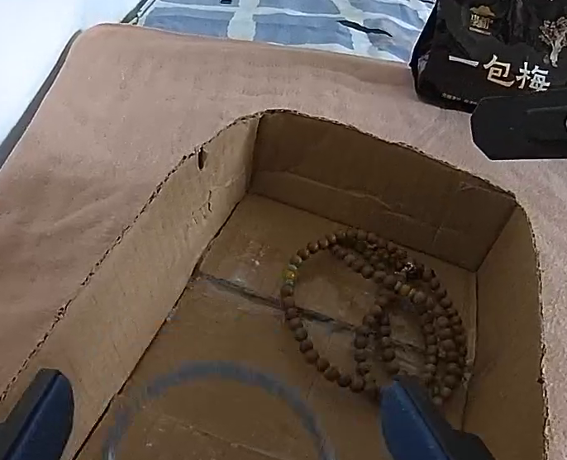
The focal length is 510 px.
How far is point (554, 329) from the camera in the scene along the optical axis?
0.282 m

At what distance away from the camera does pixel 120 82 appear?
42.2cm

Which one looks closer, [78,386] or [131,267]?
[78,386]

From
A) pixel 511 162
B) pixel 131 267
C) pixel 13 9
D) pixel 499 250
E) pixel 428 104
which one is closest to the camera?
pixel 131 267

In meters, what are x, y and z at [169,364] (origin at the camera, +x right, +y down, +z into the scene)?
(-0.052, 0.062, 0.223)

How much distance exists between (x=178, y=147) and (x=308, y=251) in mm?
147

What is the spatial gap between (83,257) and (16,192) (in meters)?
0.077

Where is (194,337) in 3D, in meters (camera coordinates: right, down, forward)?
(-0.042, 0.051, 0.237)

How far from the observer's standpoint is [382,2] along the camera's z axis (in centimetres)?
78.9

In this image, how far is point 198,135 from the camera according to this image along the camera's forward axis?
0.379m

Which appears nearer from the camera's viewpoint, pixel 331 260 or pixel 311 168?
pixel 331 260

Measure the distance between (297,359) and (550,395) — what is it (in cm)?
14.7

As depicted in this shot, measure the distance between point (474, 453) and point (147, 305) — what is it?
6.72 inches

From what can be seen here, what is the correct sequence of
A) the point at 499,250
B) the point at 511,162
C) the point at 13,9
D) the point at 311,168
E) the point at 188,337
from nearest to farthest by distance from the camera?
1. the point at 188,337
2. the point at 499,250
3. the point at 311,168
4. the point at 13,9
5. the point at 511,162

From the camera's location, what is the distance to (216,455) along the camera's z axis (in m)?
0.193

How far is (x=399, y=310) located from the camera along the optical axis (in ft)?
0.860

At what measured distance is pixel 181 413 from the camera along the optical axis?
20.6 centimetres

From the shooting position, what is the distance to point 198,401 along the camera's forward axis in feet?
0.693

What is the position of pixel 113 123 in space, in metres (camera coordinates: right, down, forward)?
(-0.131, -0.085, 0.378)

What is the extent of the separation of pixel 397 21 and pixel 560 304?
536mm

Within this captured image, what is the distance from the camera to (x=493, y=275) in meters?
0.272

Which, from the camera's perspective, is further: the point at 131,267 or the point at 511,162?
the point at 511,162

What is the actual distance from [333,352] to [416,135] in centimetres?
25.5
